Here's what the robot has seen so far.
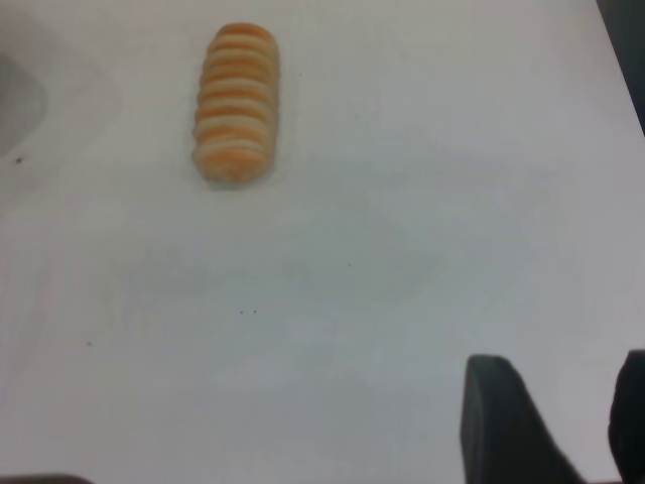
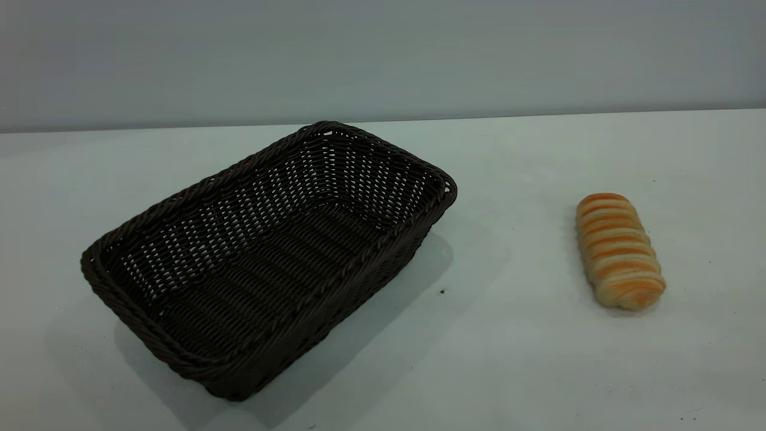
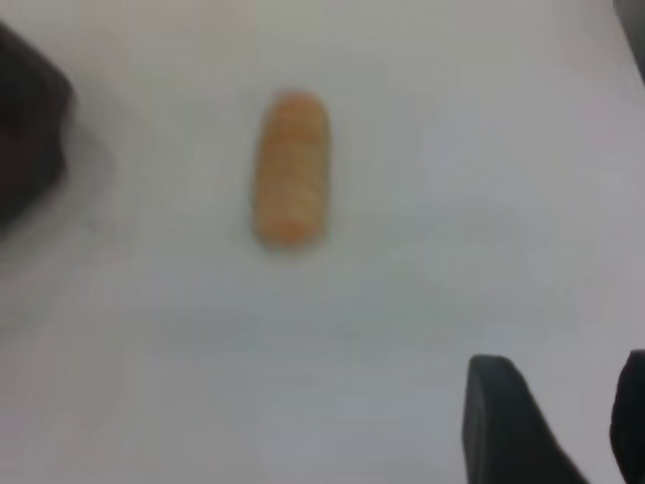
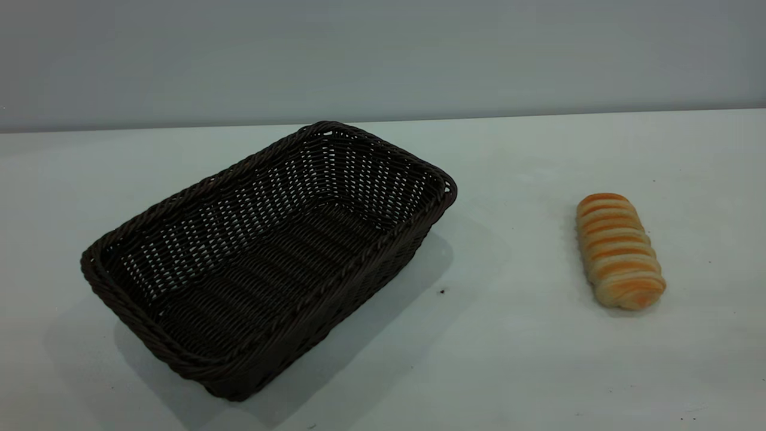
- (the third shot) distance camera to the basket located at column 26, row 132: 49 cm.
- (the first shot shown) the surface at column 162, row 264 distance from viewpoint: 46 cm.
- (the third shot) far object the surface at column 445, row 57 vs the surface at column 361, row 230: The surface at column 445, row 57.
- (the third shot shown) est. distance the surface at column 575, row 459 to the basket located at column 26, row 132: 48 cm.
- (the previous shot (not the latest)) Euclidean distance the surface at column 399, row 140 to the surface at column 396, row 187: 5 cm.
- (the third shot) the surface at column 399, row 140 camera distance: 57 cm.
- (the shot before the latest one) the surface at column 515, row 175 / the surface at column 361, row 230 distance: 15 cm.
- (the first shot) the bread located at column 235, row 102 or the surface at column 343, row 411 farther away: The bread located at column 235, row 102.
